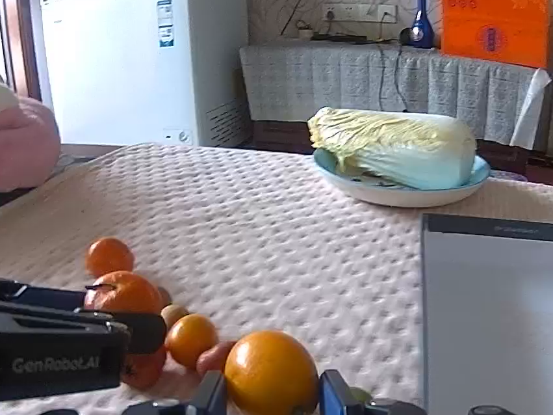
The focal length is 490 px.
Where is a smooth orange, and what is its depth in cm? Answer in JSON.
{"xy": [271, 381], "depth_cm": 13.7}
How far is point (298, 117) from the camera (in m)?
1.938
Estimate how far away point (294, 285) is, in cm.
37.0
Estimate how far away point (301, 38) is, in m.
2.152
